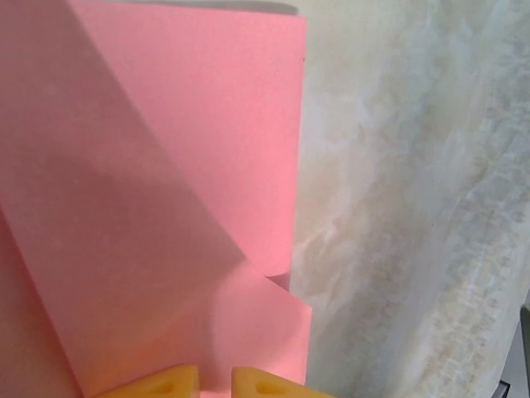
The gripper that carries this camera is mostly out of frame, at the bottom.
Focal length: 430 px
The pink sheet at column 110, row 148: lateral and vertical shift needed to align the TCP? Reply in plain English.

Go 0.015 m to the left and 0.055 m up.

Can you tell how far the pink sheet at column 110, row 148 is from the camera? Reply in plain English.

0.062 m or so.

